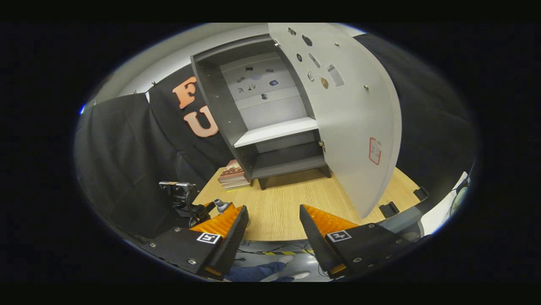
How far do you reckon pixel (x=165, y=155) is from pixel (x=327, y=224), in inches? A rough figure will do. -> 51 inches
Which object has the greater depth, pixel (x=231, y=216) or pixel (x=174, y=160)? -> pixel (x=174, y=160)
From where this photo was taken, how far away is pixel (x=278, y=133), in inches? A rough figure will do. -> 22 inches
How far does the camera sit from pixel (x=258, y=176), in inches? A rough figure will do. -> 26 inches
What is the distance between pixel (x=287, y=112) and pixel (x=231, y=216), measured point to point, in inches? A rough figure will do. -> 32 inches
